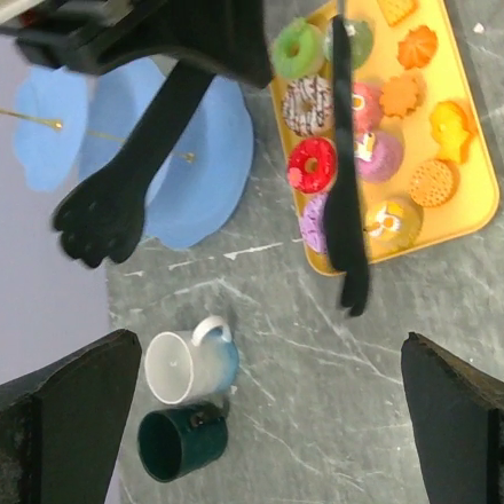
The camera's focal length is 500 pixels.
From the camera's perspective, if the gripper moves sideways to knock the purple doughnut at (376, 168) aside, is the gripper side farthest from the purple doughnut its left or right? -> left
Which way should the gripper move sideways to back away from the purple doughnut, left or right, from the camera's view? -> left
